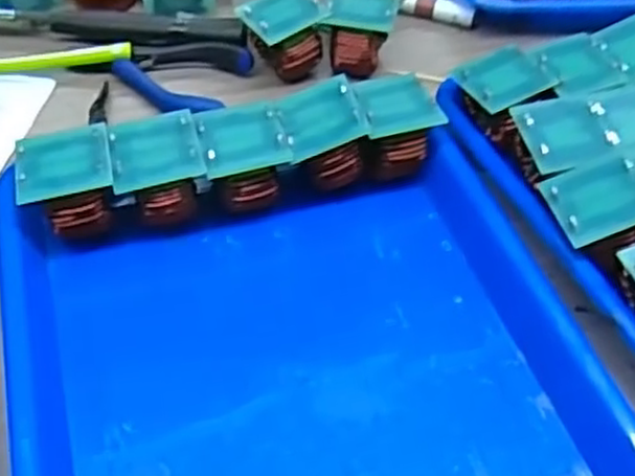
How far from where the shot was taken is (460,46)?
583mm

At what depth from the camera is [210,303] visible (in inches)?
15.71

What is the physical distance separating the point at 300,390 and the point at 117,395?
0.084 m

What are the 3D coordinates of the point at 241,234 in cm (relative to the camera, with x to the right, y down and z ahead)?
(-4.2, -0.2, 42.8)

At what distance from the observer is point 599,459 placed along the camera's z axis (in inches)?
13.09

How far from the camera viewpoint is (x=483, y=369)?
1.219 feet

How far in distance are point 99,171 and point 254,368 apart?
0.415 feet

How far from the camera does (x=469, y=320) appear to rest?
1.276 ft

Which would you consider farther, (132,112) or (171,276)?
(132,112)

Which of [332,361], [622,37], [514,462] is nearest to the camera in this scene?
[514,462]

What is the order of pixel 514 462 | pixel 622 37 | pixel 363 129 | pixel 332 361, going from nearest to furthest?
pixel 514 462, pixel 332 361, pixel 363 129, pixel 622 37

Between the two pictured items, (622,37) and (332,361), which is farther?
(622,37)

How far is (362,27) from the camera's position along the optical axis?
19.68 inches

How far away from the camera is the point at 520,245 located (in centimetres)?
38.9

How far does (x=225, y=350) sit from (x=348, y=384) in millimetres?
63

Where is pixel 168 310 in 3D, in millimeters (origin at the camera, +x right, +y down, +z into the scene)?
(-75, 37, 394)

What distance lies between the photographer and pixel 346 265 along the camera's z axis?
0.415 meters

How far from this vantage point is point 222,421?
0.353 meters

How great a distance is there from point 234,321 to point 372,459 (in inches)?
3.93

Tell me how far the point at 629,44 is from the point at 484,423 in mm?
262

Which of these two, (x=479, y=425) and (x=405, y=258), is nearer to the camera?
(x=479, y=425)

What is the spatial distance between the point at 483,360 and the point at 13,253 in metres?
0.235

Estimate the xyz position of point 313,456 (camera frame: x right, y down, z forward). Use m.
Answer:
(-0.002, 0.096, 0.342)
